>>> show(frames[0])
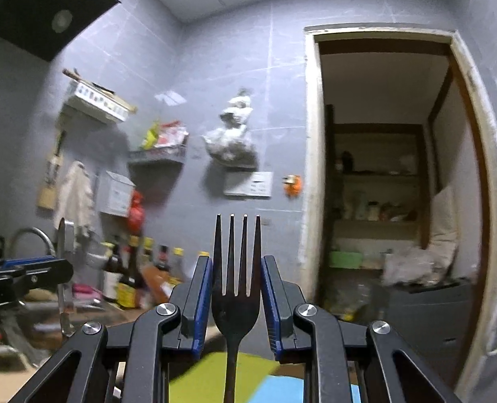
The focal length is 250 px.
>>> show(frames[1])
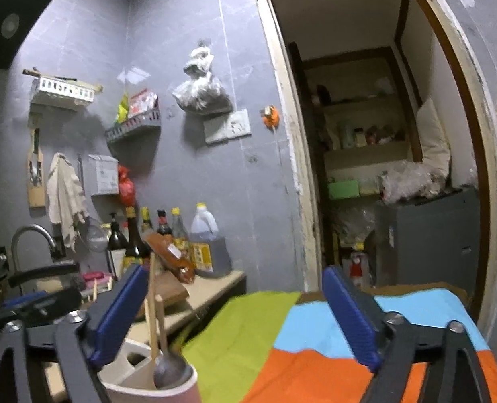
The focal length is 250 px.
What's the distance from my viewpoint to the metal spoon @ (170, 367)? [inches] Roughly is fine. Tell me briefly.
About 6in from the camera.
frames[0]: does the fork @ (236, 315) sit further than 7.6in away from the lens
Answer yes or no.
No
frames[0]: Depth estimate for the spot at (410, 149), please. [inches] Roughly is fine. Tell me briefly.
Close to 69in.
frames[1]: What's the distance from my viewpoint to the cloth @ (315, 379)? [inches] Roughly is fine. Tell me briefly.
10in from the camera.
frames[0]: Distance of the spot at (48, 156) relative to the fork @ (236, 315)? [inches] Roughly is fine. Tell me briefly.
Approximately 35in.
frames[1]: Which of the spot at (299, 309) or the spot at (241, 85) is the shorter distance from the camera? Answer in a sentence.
It's the spot at (299, 309).
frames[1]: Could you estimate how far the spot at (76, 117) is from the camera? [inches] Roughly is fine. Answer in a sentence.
It's about 31in away.
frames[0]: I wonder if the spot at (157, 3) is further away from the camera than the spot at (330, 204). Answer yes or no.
No
